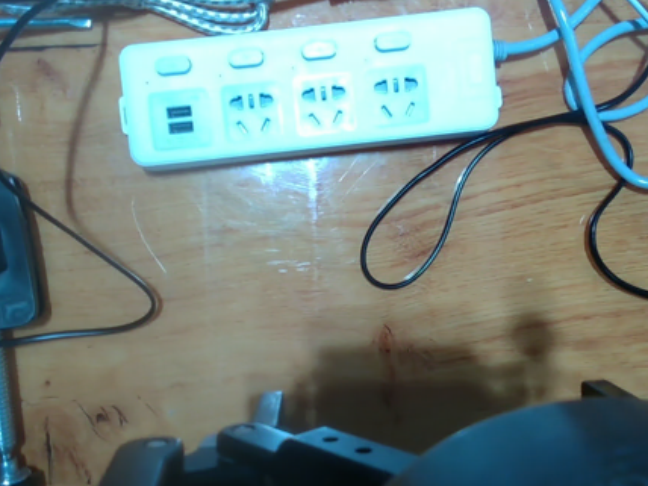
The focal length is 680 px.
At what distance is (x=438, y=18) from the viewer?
0.391m

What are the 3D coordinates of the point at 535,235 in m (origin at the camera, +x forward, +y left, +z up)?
(0.427, -0.131, 0.005)

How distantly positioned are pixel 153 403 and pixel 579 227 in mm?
285

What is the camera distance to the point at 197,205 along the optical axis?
0.423m

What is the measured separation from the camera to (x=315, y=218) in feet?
1.391

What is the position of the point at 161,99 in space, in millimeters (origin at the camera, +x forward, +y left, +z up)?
(389, 93, 82)

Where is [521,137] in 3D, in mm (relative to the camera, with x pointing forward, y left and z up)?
(425, -122, 65)

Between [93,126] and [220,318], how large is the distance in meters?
0.143

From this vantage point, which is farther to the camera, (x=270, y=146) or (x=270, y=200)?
(x=270, y=200)

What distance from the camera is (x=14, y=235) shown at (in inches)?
15.65

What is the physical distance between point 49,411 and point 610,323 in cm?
35.3

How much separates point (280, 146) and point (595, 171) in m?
0.195

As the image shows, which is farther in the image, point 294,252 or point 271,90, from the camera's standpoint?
point 294,252

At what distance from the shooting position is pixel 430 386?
429 mm

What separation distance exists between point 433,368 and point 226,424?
13.4 centimetres

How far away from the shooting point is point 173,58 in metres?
0.387

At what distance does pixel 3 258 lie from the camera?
394 mm

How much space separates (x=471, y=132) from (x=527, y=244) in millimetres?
82

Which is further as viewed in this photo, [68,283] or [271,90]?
[68,283]

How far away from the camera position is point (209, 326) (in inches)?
16.75

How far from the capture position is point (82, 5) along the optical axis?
41.4 centimetres
